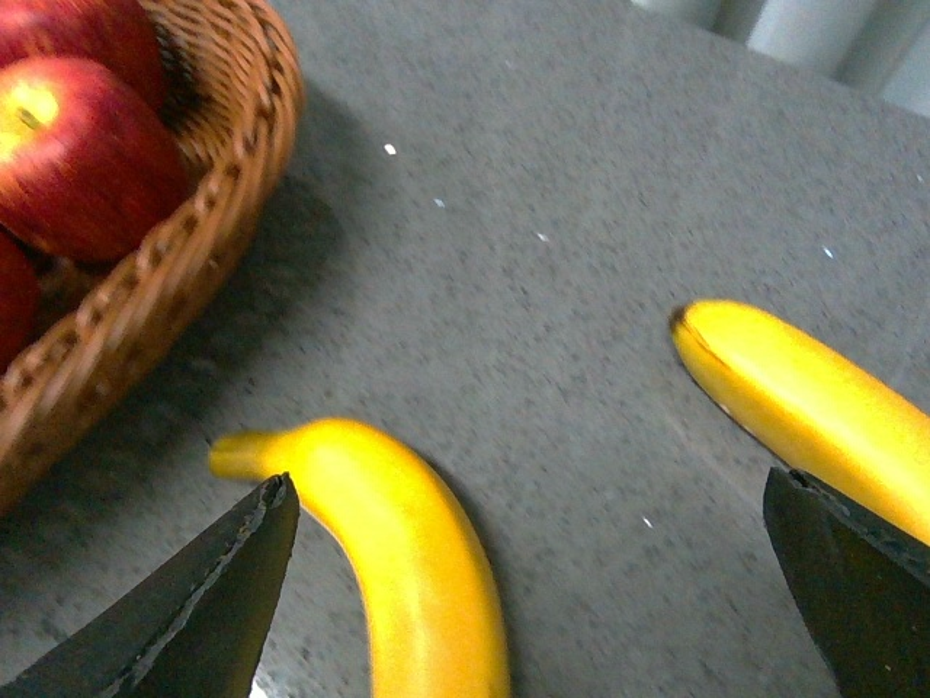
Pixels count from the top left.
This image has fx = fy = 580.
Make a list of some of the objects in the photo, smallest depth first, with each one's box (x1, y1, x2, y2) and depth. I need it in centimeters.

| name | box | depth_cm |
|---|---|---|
| yellow banana | [209, 419, 510, 698] | 16.1 |
| yellow banana | [670, 300, 930, 544] | 18.9 |
| red apple | [0, 57, 189, 262] | 19.2 |
| red apple | [0, 233, 41, 371] | 19.3 |
| brown wicker basket | [0, 0, 304, 513] | 20.5 |

